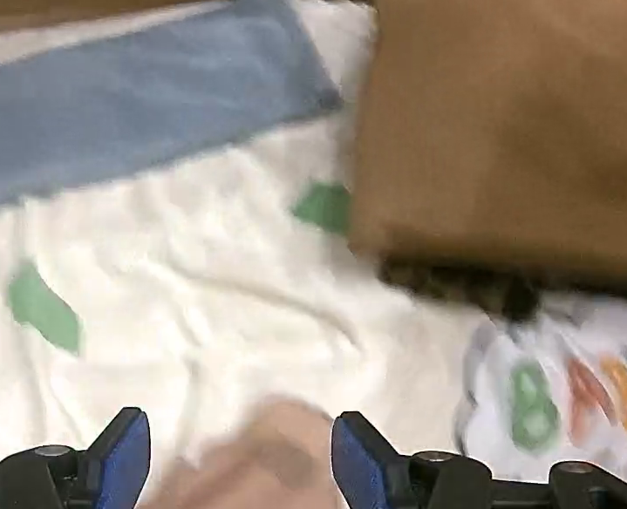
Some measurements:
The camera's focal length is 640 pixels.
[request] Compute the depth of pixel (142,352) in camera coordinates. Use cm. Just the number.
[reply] 38.6
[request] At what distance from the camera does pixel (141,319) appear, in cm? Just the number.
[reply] 40.2
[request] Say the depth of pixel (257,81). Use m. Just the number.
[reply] 0.542
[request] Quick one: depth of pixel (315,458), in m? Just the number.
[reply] 0.326
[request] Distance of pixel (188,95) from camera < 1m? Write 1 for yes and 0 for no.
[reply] 1
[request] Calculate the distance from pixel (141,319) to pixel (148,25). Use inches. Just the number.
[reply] 15.1
